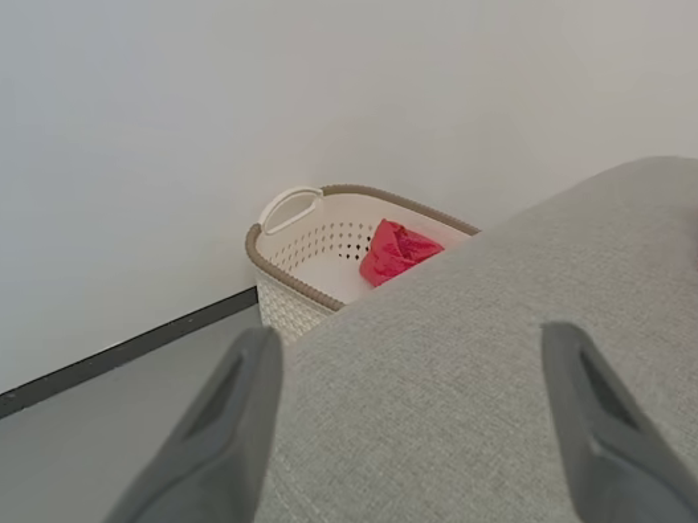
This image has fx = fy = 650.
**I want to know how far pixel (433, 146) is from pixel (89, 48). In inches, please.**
20.4 in.

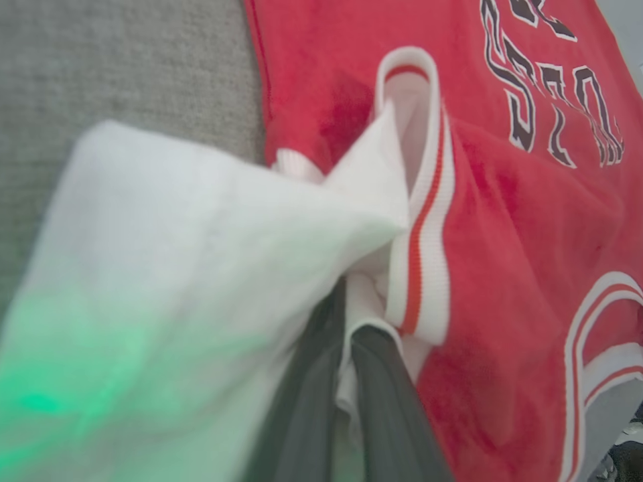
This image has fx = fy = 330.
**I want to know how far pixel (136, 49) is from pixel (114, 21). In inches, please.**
0.3 in.

